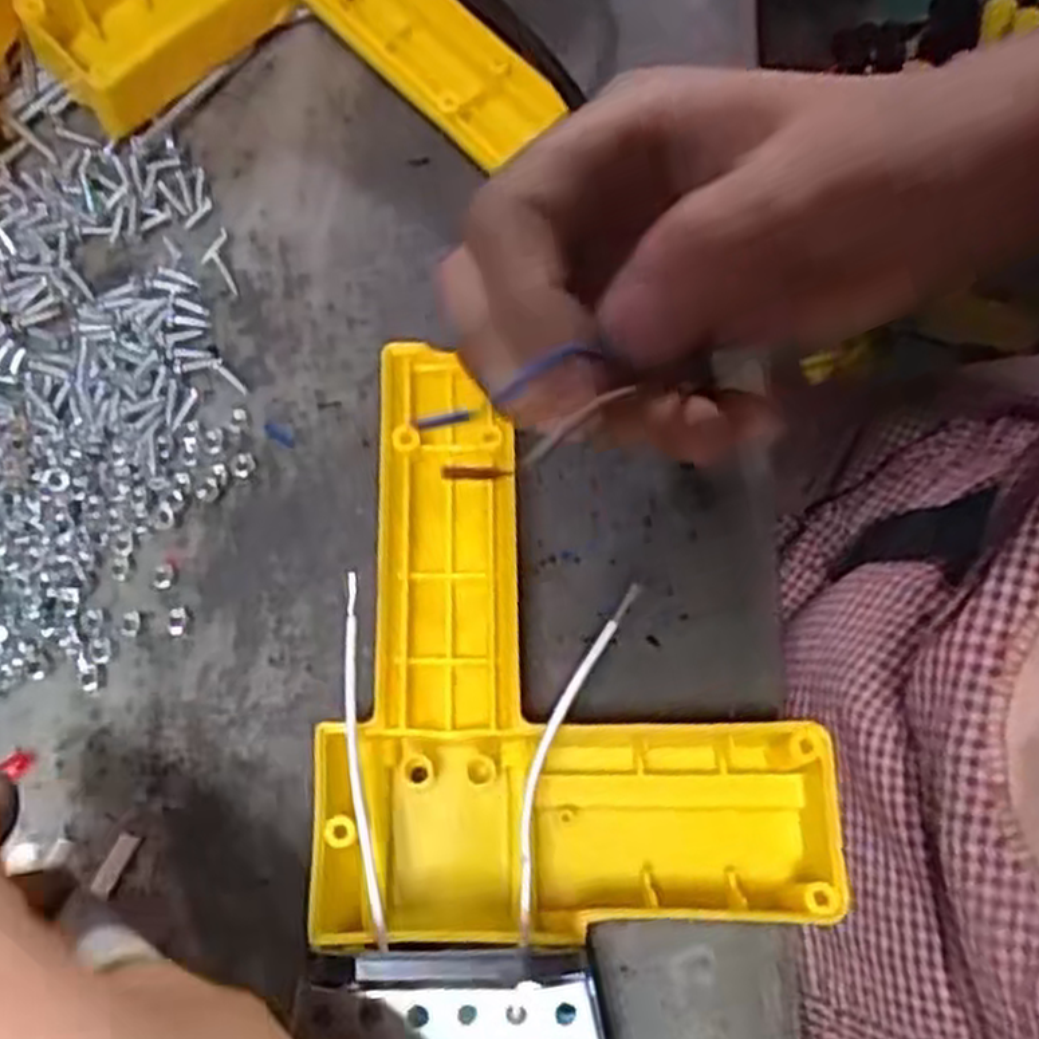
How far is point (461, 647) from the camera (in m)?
0.242
